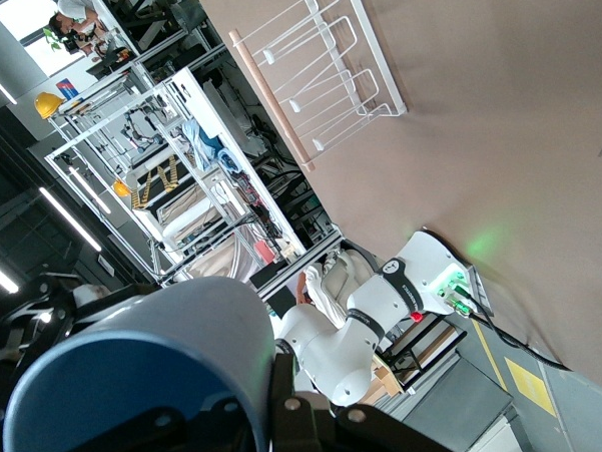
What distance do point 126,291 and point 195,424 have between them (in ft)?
0.494

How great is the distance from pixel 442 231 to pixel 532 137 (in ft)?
1.236

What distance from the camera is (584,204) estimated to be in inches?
18.55

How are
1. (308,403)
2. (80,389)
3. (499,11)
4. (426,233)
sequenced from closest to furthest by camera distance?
(308,403)
(80,389)
(499,11)
(426,233)

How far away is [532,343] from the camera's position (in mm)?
804

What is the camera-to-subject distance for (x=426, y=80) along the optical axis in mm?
574

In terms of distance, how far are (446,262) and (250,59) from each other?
1.828 ft

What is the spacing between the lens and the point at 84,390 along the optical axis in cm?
14.0

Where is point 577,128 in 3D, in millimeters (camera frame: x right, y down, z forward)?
(297, -104, 417)

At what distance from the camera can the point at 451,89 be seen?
21.26 inches

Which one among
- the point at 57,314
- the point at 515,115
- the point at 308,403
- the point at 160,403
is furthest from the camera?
the point at 515,115

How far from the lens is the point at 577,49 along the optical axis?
14.46 inches

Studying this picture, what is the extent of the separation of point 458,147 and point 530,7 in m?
0.246

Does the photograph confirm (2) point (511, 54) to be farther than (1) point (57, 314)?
Yes

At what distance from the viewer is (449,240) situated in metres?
0.828

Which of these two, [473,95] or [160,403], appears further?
[473,95]

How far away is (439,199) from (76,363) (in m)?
0.723

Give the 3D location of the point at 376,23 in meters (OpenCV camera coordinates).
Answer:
(0.113, -0.305, 0.587)

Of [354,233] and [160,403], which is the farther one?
[354,233]

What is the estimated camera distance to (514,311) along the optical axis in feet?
2.572

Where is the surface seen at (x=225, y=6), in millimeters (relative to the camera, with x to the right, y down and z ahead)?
(-206, -601, 1061)

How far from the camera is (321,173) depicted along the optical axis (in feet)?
4.322

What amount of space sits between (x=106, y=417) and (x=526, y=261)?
0.670 metres
